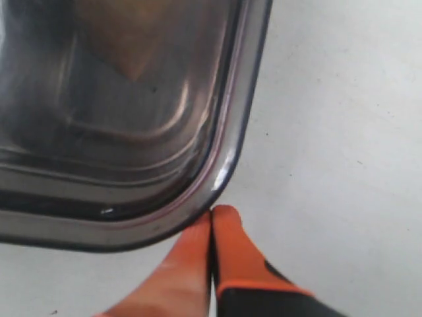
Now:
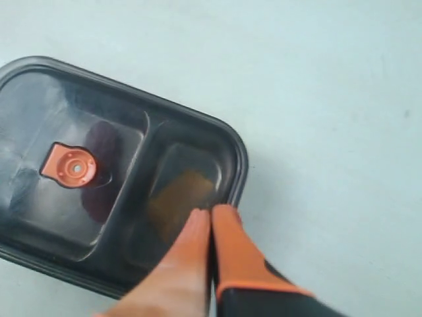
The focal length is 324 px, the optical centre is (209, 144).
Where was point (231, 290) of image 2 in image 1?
on the gripper
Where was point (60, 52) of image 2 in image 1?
out of view
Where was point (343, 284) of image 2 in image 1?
[418, 143]
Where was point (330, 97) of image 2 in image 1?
out of view
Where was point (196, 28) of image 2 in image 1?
out of view
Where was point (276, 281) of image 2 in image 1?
on the gripper
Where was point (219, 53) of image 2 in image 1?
out of view
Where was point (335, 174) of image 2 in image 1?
out of view
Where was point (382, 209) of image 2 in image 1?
out of view
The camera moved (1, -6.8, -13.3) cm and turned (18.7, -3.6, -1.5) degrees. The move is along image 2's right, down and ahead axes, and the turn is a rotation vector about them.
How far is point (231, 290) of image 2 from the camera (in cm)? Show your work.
Match in image 1: it moves with the camera, so can't triangulate
Depth ≈ 6.8 cm
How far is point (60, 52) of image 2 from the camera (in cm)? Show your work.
Match in image 1: out of view, so can't triangulate
Depth ≈ 34.7 cm
